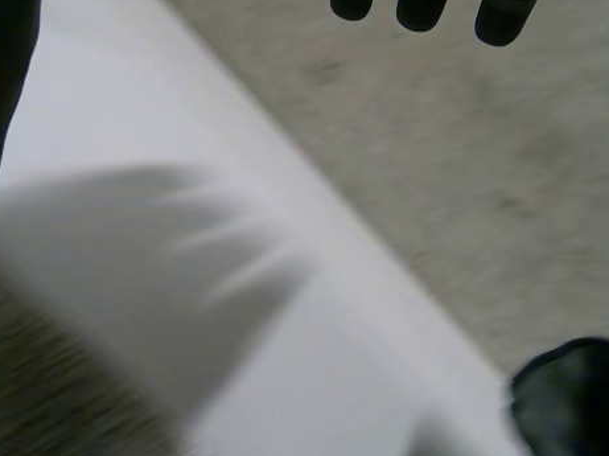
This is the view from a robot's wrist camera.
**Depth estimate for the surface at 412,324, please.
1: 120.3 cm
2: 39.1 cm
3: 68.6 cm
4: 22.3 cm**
2

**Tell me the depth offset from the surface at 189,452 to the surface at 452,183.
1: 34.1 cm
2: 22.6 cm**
1

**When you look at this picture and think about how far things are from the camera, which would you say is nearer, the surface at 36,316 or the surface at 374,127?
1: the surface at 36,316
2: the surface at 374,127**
1

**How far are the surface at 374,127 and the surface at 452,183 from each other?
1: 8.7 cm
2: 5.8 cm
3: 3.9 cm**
1

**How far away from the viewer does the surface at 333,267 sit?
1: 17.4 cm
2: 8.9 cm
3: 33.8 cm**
3

